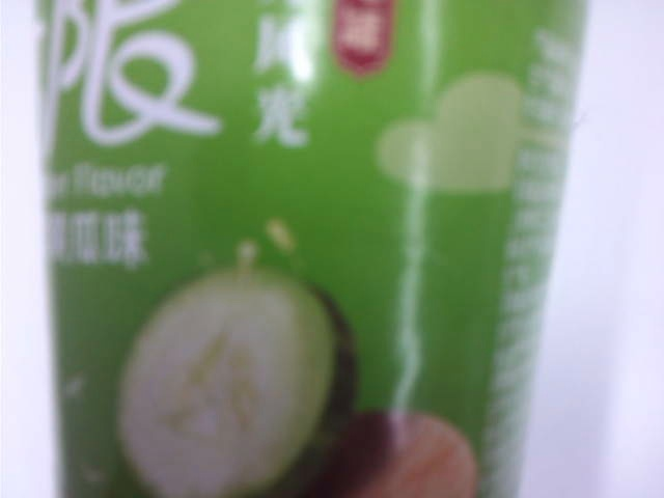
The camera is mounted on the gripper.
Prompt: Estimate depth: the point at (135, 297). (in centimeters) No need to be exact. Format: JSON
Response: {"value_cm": 4}

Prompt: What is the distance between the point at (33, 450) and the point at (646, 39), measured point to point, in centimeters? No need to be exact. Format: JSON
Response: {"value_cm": 19}

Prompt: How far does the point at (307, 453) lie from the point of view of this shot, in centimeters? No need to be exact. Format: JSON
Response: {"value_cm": 4}

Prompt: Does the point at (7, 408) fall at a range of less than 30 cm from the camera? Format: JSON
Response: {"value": true}

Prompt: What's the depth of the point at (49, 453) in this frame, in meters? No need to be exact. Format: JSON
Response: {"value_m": 0.14}

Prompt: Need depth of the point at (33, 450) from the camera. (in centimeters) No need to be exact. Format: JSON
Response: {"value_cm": 14}

